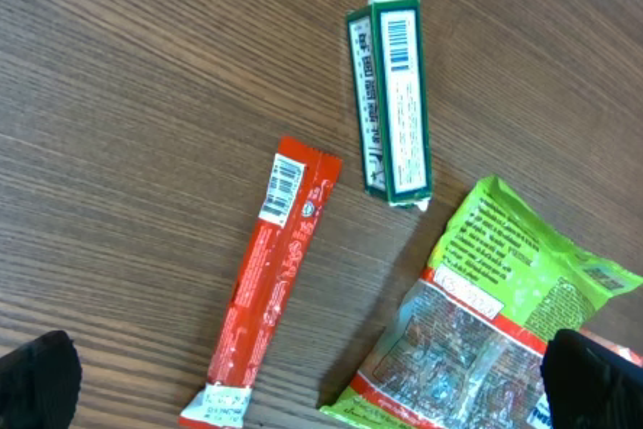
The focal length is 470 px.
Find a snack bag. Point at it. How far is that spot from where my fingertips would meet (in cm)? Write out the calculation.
Where the fingertips would meet: at (310, 355), depth ≈ 9.5 cm
Snack bag: at (304, 171), depth ≈ 23.6 cm
Forward = object depth − fingertip depth = 23.6 − 9.5 = 14.1 cm
Right of the fingertips ≈ -0.4 cm
Down from the fingertips ≈ -4.3 cm
Distance = √(forward² + right² + down²) = √(14.1² + (-0.4)² + (-4.3)²) = 14.7 cm
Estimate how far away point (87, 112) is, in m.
0.201
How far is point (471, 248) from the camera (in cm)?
26.5
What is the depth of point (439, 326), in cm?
26.7
